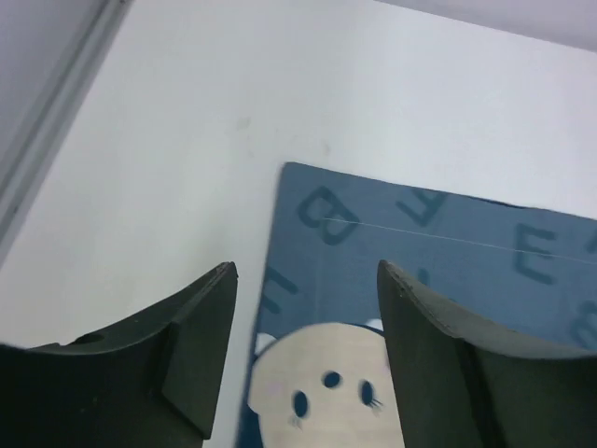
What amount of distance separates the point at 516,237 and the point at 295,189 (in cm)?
23.0

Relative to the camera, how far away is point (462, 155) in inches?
15.86

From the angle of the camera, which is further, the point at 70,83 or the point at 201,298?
the point at 70,83

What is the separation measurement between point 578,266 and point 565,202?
0.245ft

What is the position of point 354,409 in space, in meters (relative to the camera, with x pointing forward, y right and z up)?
(0.285, 0.040, -0.145)

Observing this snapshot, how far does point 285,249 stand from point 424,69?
297 mm

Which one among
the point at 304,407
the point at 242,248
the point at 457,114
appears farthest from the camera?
the point at 457,114

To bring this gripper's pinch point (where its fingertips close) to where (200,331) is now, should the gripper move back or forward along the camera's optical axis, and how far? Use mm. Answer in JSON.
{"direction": "back", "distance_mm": 48}

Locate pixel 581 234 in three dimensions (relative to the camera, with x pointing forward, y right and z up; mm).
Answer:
(380, 293, -11)

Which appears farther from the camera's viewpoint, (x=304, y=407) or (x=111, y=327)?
(x=304, y=407)

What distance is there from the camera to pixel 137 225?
32.4cm

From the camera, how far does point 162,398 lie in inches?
3.01

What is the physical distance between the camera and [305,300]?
12.42 inches

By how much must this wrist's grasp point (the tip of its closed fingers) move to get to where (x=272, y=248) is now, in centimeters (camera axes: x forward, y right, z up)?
(18.1, -2.9, -0.3)

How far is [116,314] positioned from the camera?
0.293 metres

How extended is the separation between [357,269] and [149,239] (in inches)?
7.39

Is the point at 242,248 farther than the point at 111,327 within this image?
Yes

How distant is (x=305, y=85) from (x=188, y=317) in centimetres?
37.2

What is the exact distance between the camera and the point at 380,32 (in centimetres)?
46.6

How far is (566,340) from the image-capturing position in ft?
1.080

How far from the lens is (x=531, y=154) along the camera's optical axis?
1.366ft

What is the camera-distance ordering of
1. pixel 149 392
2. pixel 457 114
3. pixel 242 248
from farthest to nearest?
1. pixel 457 114
2. pixel 242 248
3. pixel 149 392

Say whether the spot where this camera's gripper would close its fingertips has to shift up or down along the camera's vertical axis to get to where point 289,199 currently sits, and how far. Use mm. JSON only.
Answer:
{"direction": "up", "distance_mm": 44}

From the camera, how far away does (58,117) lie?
360 mm

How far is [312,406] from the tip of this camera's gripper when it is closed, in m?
0.181

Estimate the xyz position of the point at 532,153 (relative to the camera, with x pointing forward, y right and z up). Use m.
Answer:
(0.417, 0.265, 0.082)

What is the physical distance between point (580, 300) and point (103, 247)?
44.6 centimetres
